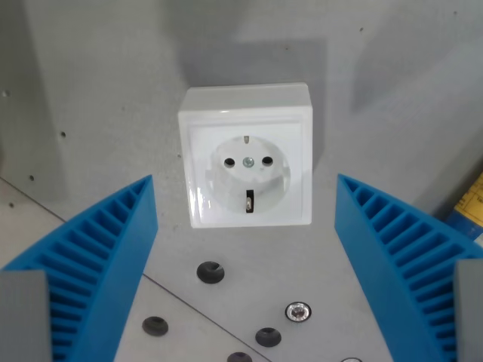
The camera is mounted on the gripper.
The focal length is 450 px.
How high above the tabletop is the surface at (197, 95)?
Its height is 18 mm.

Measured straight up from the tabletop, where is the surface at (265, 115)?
It's 48 mm up.

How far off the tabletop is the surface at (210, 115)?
Its height is 48 mm.

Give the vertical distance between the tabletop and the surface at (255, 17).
It's 0 mm up.

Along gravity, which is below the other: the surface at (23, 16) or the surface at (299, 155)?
It's the surface at (23, 16).

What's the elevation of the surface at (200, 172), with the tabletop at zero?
It's 47 mm up.

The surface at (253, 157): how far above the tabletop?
It's 36 mm up.

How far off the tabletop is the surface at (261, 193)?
Its height is 38 mm.

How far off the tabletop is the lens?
The camera is at 244 mm.

